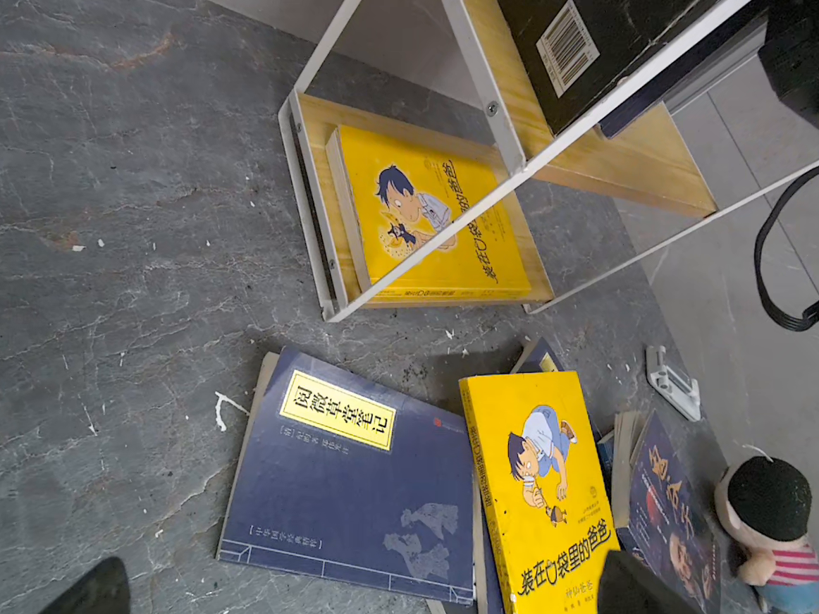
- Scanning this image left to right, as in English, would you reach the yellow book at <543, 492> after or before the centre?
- after
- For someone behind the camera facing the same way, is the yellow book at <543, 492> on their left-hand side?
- no
